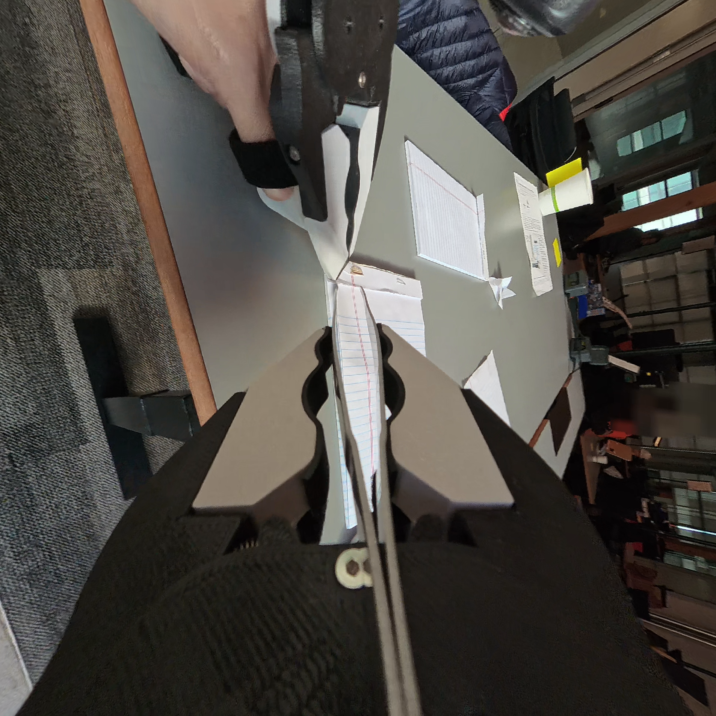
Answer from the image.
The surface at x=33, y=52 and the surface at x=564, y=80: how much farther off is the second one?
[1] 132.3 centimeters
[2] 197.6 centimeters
2
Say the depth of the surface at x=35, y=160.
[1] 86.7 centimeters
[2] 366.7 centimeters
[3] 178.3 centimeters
1
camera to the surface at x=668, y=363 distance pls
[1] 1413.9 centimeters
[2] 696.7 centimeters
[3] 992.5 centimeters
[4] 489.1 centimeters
4
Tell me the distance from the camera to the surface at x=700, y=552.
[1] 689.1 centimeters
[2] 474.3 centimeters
2
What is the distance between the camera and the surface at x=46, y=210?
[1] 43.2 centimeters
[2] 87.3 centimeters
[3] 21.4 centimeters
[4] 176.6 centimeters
2
